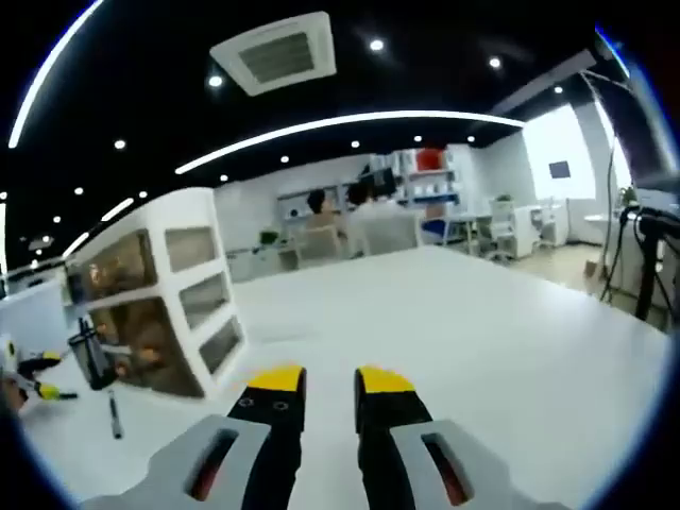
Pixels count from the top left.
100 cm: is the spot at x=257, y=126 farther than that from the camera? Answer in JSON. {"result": true}
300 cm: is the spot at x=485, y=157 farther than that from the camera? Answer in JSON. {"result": true}
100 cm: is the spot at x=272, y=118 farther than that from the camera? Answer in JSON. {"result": true}
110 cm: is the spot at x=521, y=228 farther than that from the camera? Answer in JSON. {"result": true}
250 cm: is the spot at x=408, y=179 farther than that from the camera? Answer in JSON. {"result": true}
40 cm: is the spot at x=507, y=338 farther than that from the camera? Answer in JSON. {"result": false}
